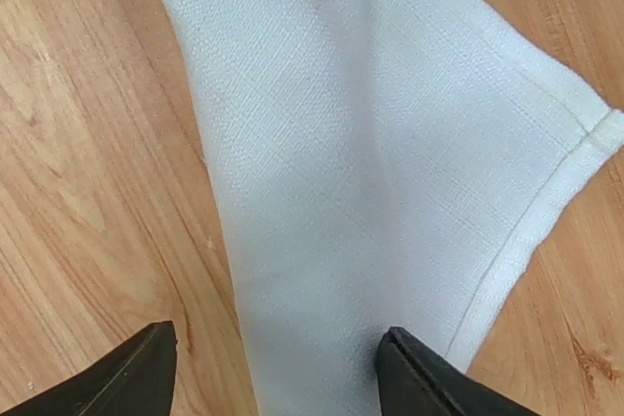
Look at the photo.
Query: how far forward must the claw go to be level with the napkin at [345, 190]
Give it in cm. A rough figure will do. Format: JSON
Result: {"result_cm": 5}
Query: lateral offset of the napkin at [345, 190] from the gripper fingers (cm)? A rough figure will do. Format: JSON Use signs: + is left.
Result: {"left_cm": -2}
